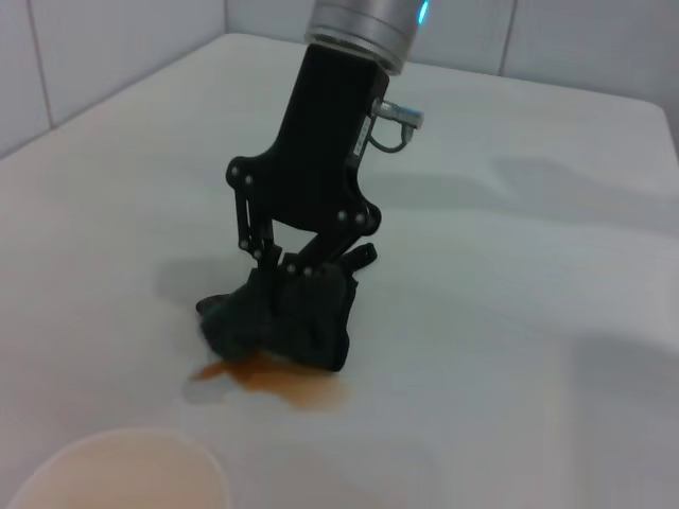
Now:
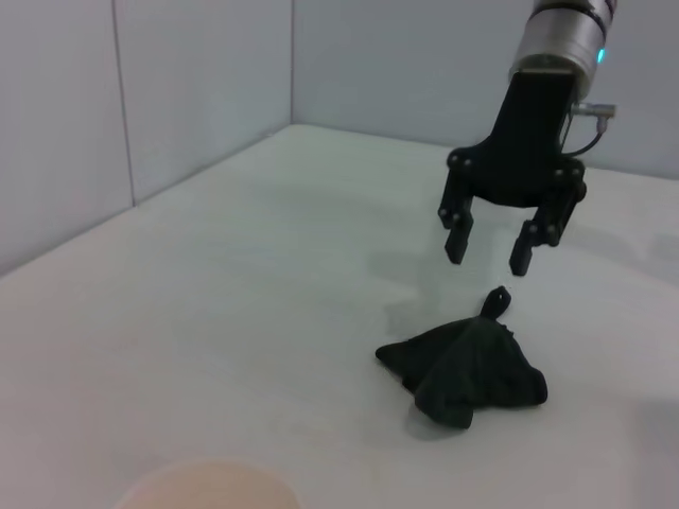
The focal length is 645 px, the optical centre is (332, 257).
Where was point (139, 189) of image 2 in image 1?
[56, 109]
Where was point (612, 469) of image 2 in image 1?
[543, 406]
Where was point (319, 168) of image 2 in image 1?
[255, 85]
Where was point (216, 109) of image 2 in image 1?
[138, 19]
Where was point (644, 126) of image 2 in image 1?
[591, 41]
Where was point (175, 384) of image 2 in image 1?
[96, 333]
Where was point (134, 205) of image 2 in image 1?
[52, 127]
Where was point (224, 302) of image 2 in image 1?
[150, 240]
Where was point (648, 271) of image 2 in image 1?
[587, 197]
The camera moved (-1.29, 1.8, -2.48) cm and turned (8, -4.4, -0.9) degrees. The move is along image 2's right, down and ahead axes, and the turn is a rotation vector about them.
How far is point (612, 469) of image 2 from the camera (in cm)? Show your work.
Match in image 1: (543, 406)
Lens distortion: small
Corrected for the turn = (543, 406) rotated by (-8, 4.4, 0.9) degrees = (607, 515)
Parallax in y = 515 - 469 = 46 px
Pixels from centre = 515 - 257 = 258 px
Depth = (focal length * move down - pixels from centre * move ahead) / parallax = (645 * 1.8 - 258 * (-2.48)) / 46 = (1161 - (-639.84)) / 46 = 1800.84 / 46 = 39.1 cm
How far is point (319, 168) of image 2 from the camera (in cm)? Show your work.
Match in image 1: (255, 85)
Lens distortion: small
Corrected for the turn = (255, 85) rotated by (-8, 4.4, 0.9) degrees = (308, 179)
Parallax in x = 308 - 319 = -11 px
Pixels from centre = 308 - 332 = -24 px
Depth = (focal length * move right - pixels from centre * move ahead) / parallax = (645 * (-1.29) - (-24) * (-2.48)) / (-11) = (-832.05 - 59.52) / (-11) = -891.57 / (-11) = 81.1 cm
